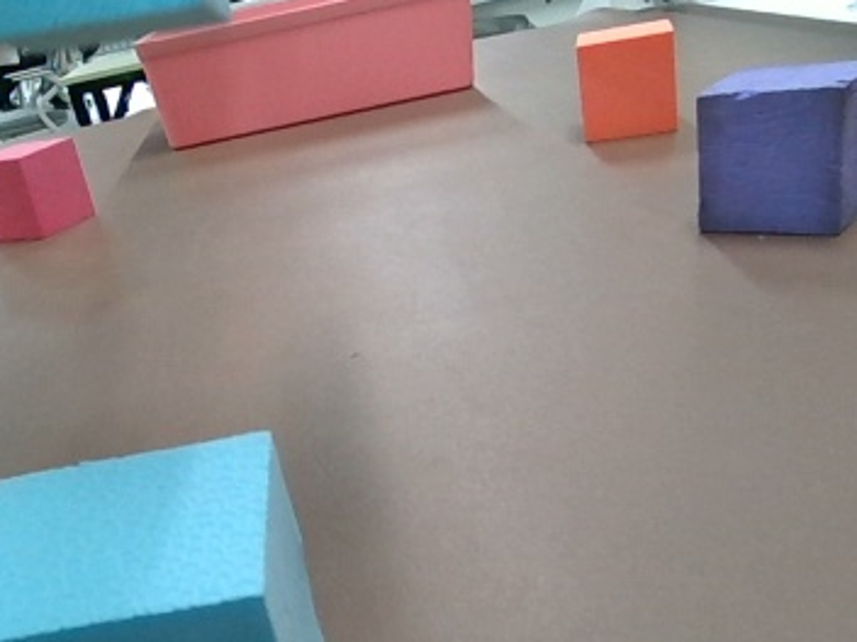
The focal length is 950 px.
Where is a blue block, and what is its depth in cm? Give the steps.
Location: (787, 132)
Opposite edges: (787, 66), (787, 232)
Apparent span = 232 − 66 = 166 px
Real span ≈ 7.0 cm
Depth = focal length × real span / apparent span = 950 × 7.0 / 166 = 40.1 cm
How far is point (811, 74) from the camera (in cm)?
39.5
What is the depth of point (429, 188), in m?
0.600
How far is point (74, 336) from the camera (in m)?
0.473
